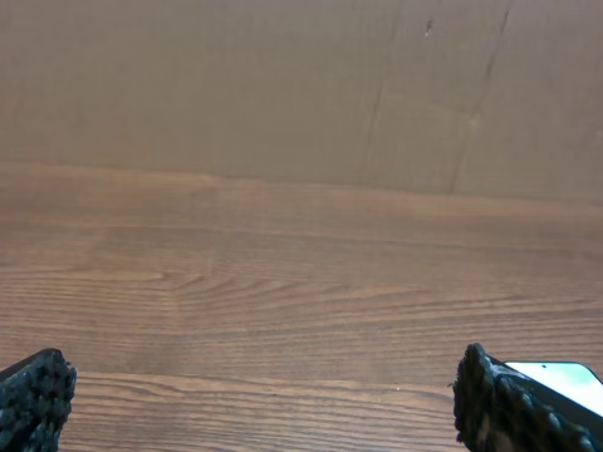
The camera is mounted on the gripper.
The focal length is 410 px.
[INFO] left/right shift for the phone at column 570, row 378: 23.5 cm right
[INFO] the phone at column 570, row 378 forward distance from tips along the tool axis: 15.9 cm
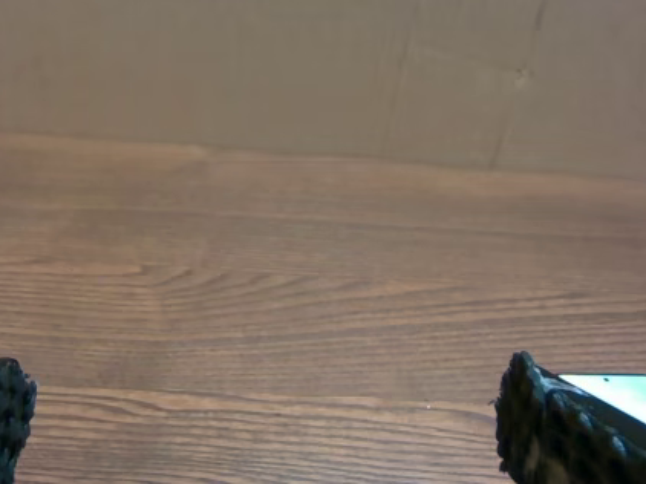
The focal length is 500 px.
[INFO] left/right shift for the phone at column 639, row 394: 23.5 cm right
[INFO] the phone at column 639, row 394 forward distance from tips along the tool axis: 15.9 cm
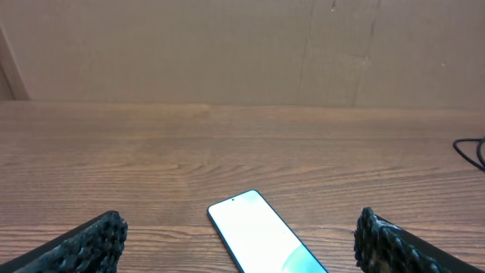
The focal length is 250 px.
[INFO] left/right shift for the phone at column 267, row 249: 2.6 cm right
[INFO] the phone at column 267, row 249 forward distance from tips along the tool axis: 11.2 cm
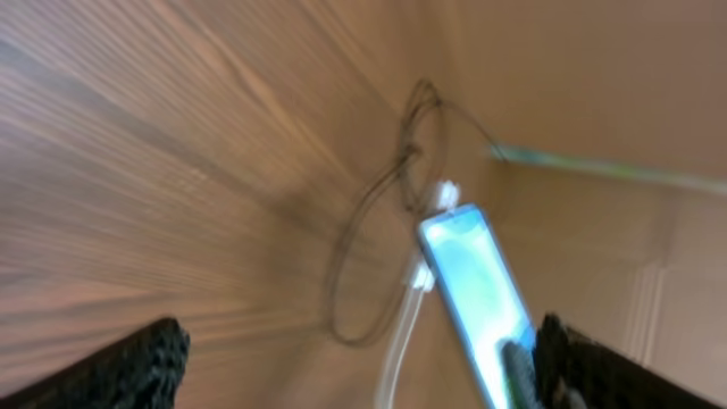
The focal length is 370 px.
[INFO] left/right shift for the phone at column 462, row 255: 7.3 cm right
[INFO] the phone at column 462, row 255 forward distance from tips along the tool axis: 15.8 cm
